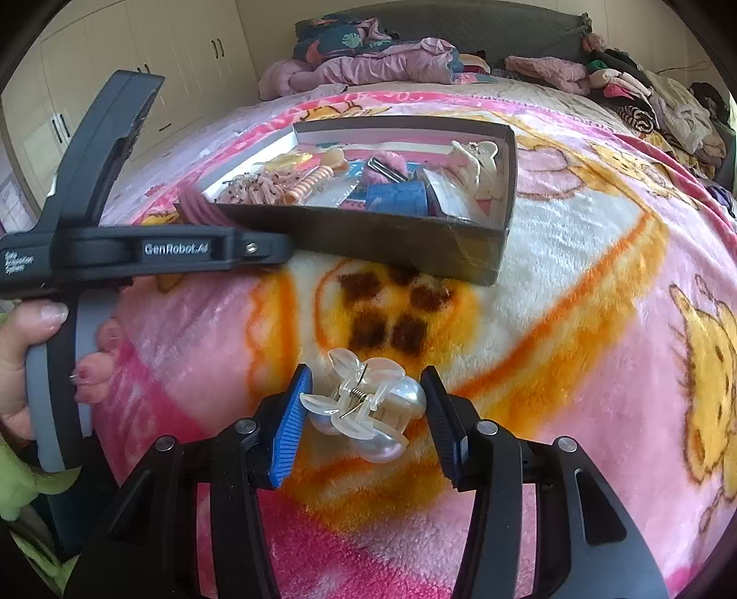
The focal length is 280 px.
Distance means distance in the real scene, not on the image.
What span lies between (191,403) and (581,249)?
27.1cm

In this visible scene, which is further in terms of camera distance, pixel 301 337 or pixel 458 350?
pixel 301 337

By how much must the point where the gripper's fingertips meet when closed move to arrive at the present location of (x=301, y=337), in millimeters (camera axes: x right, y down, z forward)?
(-37, -17, 24)

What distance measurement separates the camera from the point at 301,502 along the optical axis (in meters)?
0.100

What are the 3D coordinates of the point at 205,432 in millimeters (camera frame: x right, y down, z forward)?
(-87, 70, 123)

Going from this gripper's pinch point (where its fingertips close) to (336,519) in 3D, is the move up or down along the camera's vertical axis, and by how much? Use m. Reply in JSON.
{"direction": "down", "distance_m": 0.054}

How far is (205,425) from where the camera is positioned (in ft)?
0.414

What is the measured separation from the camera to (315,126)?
34.6 cm

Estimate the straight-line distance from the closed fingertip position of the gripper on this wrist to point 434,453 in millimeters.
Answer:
46

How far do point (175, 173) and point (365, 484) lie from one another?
0.711 m

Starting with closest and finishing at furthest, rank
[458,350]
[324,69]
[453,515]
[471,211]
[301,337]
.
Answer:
[453,515] → [458,350] → [301,337] → [471,211] → [324,69]

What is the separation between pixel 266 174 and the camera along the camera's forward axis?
243 mm

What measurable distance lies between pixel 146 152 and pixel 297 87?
4.535 feet

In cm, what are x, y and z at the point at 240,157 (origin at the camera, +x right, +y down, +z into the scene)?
(-15.7, -18.1, 29.6)

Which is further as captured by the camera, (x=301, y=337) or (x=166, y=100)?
(x=166, y=100)

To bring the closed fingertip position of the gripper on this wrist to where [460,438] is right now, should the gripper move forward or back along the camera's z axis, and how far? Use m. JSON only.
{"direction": "back", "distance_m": 0.060}

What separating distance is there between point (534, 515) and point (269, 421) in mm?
110

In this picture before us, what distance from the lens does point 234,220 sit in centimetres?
19.9

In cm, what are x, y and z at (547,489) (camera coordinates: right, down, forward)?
(5.0, 5.1, 5.3)

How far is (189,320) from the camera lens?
176mm

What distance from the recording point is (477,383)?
0.119 m

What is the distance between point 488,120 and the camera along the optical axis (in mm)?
380

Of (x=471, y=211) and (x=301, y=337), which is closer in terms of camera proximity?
(x=301, y=337)

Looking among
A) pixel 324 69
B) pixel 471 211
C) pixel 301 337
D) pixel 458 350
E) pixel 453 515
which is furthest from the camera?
pixel 324 69

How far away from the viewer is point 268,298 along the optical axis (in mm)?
172

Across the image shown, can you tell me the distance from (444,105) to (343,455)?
0.616 metres

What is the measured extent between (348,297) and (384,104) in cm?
57.1
